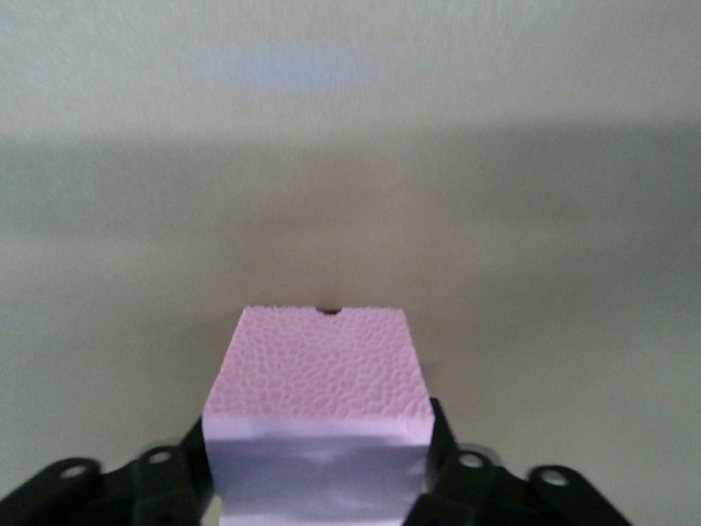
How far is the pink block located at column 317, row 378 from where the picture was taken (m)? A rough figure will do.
0.12 metres.
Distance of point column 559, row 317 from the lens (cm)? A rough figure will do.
16 centimetres.
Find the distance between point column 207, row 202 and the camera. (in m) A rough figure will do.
0.14 metres.
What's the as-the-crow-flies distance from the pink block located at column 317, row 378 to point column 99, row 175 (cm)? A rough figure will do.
10 centimetres.
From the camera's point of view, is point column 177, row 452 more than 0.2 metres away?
No.
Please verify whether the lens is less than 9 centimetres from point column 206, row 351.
No.
